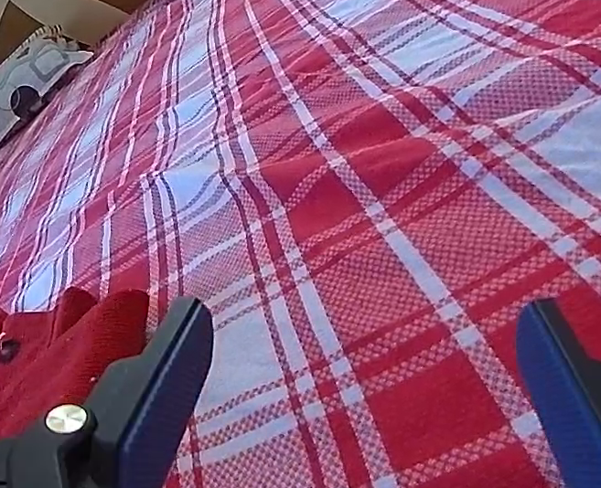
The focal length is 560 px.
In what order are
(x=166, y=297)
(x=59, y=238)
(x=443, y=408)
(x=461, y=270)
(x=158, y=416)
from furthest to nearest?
(x=59, y=238)
(x=166, y=297)
(x=461, y=270)
(x=443, y=408)
(x=158, y=416)

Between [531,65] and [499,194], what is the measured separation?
78 millimetres

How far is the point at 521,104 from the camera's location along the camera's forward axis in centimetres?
21.8

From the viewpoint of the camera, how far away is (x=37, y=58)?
49.59 inches

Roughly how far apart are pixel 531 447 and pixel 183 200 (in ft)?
0.893

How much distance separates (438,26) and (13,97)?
1.251 metres

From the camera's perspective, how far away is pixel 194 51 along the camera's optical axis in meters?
0.642

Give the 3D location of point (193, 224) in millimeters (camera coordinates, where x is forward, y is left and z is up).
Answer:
(327, 63, 11)

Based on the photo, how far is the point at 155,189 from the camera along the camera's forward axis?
0.381 metres

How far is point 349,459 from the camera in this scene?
0.153 meters

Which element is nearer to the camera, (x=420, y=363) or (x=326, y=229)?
(x=420, y=363)

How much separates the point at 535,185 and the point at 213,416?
14.4cm

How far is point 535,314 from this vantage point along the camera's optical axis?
0.101 metres

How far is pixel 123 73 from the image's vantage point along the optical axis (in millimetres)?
875

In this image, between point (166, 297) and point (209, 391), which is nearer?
point (209, 391)

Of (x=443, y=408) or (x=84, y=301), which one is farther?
(x=84, y=301)

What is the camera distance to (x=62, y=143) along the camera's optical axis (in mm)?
764

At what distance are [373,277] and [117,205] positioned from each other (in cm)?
26.5

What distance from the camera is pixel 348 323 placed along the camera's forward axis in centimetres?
19.7

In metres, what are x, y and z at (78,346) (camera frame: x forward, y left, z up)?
(0.271, 0.115, -0.055)

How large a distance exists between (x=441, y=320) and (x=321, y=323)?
0.161 feet

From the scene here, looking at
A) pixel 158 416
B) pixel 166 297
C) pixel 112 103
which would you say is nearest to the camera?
pixel 158 416

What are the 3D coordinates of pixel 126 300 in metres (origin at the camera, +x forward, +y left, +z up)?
(0.283, 0.091, -0.031)
